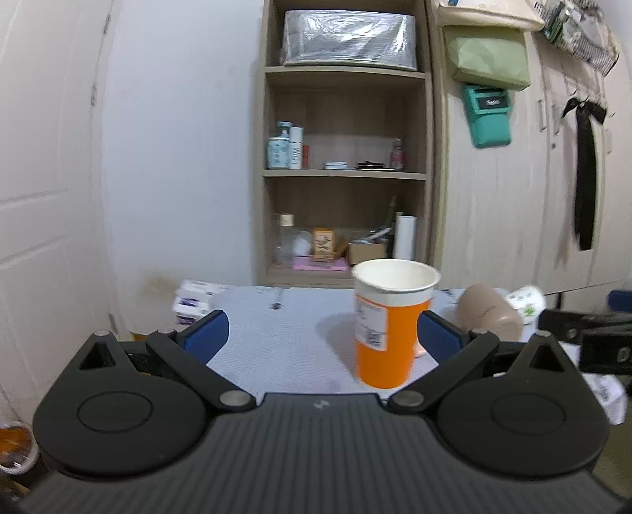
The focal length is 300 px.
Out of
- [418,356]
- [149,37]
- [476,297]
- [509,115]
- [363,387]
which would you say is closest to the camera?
[363,387]

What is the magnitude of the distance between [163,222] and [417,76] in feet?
3.663

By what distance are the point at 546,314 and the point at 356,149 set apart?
95.8 cm

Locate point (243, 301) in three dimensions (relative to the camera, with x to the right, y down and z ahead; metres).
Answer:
(-0.133, 0.103, 0.497)

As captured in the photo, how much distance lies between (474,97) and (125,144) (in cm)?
133.5

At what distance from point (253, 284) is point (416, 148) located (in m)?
0.827

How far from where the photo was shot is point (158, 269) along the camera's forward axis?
3.939 ft

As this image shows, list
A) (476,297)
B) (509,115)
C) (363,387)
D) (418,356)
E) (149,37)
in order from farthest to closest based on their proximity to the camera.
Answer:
1. (149,37)
2. (509,115)
3. (476,297)
4. (418,356)
5. (363,387)

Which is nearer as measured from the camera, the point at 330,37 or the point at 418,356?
the point at 418,356

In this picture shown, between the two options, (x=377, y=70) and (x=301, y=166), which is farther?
(x=301, y=166)

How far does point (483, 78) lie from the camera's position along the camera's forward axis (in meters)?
0.566

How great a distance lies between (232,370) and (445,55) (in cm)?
84.0

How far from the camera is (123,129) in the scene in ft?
3.377

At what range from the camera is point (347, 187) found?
1.052 metres

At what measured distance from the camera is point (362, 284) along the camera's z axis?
0.259m

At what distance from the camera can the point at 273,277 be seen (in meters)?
0.876

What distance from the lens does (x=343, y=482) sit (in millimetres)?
37

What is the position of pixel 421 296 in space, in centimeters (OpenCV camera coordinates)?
(9.1, 4.8, 24.8)

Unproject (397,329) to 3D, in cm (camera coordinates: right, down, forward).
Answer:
(7.1, 7.8, 25.2)

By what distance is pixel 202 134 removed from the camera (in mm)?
1061

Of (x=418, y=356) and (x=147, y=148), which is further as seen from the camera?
(x=147, y=148)

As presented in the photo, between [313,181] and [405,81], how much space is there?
47.8cm

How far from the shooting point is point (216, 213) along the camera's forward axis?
114.1cm
